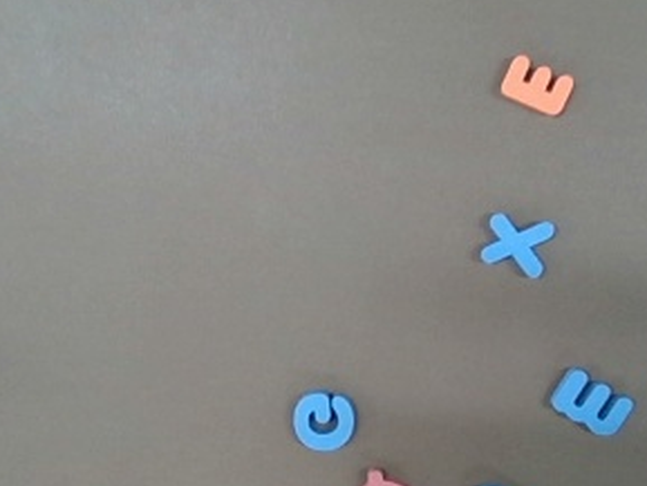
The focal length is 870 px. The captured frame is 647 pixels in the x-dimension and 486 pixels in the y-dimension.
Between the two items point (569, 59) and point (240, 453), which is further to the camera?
point (240, 453)

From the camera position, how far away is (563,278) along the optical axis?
0.444 metres

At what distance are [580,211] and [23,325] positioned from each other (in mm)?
299

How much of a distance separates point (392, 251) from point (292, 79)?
0.101 m

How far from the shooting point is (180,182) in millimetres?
453

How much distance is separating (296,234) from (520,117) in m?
0.127

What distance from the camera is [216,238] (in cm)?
45.4

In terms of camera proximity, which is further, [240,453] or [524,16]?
[240,453]

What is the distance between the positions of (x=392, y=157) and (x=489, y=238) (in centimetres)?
6.4

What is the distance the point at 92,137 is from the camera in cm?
45.3

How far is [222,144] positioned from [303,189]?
4.7cm

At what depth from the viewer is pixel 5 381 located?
46.9 centimetres

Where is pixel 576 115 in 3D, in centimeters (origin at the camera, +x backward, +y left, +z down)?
(-43.6, -12.6, -6.3)

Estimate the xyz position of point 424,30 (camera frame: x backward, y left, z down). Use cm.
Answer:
(-43.7, -5.0, -10.5)

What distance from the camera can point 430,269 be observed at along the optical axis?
1.470 feet

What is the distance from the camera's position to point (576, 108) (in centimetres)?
43.6

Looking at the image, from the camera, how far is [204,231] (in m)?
0.454

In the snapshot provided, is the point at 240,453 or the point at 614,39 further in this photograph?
the point at 240,453

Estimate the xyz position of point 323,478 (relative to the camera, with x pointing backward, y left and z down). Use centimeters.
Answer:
(-46.3, 0.0, 12.7)

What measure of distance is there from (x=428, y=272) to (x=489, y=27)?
12.5 centimetres

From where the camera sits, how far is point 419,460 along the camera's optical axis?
458 millimetres
